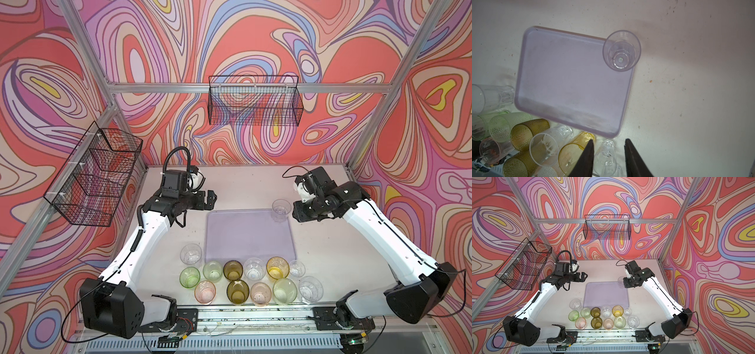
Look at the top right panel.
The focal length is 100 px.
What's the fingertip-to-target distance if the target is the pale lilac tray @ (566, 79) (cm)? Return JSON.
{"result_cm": 27.9}
